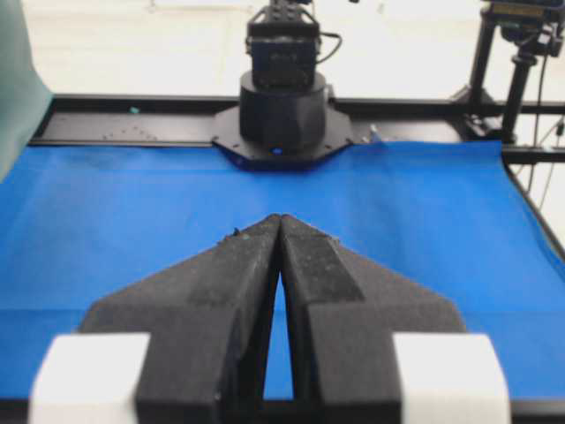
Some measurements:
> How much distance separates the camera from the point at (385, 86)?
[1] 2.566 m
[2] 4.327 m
1
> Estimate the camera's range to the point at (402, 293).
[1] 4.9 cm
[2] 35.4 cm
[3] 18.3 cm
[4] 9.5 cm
4
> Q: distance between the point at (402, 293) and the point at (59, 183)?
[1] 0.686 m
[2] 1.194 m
1
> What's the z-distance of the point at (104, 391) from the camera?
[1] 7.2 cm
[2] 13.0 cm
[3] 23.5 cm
1
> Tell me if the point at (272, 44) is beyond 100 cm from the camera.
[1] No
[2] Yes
1
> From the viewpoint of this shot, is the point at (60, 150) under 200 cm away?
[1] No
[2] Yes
2
